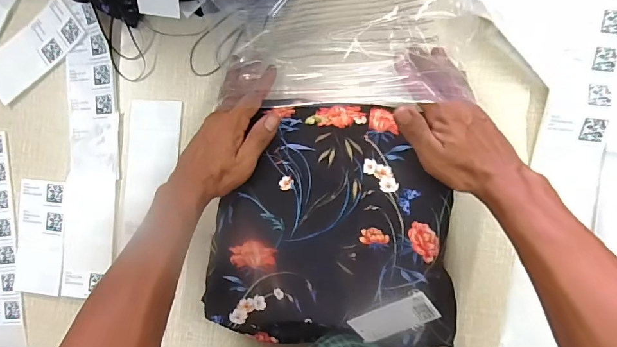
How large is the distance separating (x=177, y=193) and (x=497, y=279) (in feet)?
1.195

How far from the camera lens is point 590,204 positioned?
17.91 inches

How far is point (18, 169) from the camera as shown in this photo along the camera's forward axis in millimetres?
472

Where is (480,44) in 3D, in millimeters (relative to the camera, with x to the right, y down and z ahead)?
(190, -144, 469)

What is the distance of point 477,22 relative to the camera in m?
0.468

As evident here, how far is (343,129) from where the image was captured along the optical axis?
41.2 cm

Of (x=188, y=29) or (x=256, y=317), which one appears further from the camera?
(x=188, y=29)

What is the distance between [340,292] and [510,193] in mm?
178

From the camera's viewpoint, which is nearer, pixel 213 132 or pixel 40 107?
pixel 213 132

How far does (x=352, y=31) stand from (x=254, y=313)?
0.331 meters

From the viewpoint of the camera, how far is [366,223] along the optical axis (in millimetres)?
398

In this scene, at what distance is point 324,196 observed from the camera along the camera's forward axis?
399mm

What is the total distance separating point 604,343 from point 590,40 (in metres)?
0.318

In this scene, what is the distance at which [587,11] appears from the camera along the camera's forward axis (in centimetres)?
44.7

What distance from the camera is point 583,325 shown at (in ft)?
0.948

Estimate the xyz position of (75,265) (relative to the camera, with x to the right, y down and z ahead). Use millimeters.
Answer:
(-303, 119, 460)

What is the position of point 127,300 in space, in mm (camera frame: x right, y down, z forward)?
(-147, 104, 292)

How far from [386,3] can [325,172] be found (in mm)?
198

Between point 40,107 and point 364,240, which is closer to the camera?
point 364,240

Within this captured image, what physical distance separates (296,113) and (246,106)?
0.057m

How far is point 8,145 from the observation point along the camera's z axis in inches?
18.65
